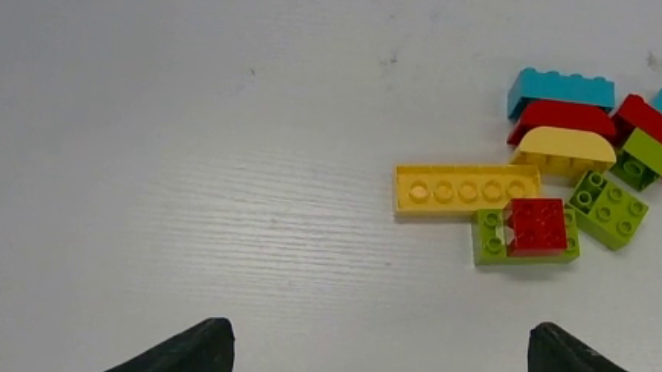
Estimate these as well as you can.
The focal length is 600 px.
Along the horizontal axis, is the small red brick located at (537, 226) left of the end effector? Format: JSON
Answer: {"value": false}
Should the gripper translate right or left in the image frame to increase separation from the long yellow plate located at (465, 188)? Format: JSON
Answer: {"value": "left"}
